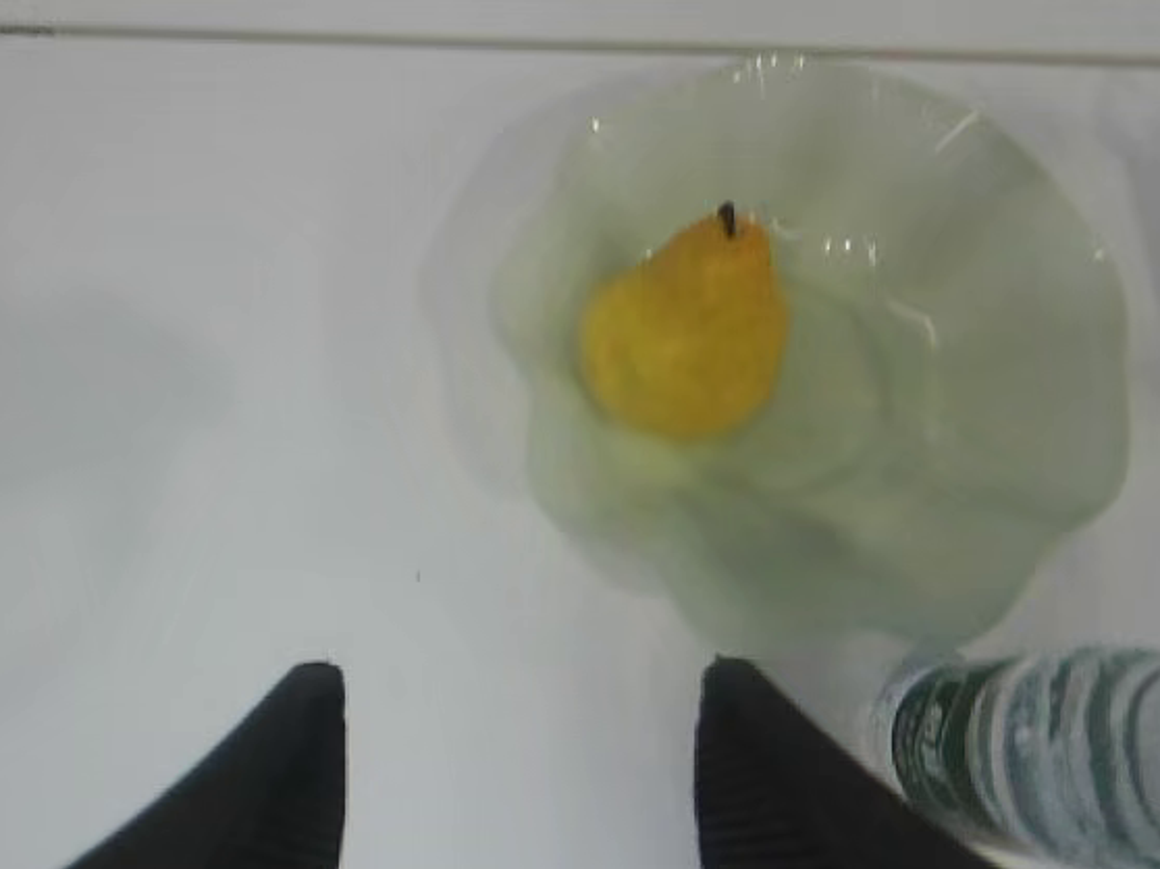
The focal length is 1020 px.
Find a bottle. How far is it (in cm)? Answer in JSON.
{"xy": [1036, 753], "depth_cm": 25.2}
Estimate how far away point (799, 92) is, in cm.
38.5
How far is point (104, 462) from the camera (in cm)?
37.2
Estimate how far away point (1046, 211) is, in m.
0.36
